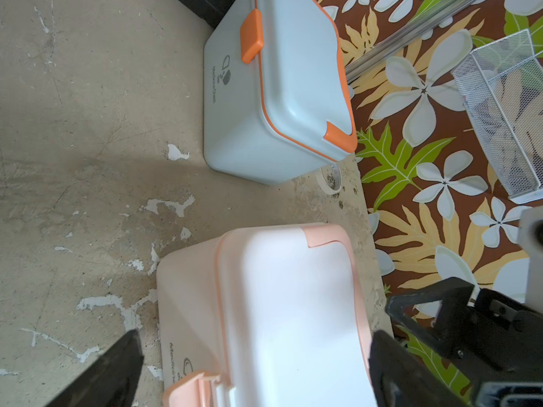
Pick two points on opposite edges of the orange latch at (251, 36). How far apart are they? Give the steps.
True size ~ 5.0 cm
Edges: (250, 12), (253, 59)
Size in the image = sqrt((253 - 250)**2 + (59 - 12)**2) = 47 px
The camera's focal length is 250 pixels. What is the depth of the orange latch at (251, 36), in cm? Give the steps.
Depth = focal length * true size / size in the image = 250 * 5.0 / 47 = 26.6 cm
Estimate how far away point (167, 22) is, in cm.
36.1
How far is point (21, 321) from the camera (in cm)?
19.6
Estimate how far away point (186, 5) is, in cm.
39.2
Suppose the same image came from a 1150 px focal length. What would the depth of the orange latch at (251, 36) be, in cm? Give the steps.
Depth = focal length * true size / size in the image = 1150 * 5.0 / 47 = 122.3 cm
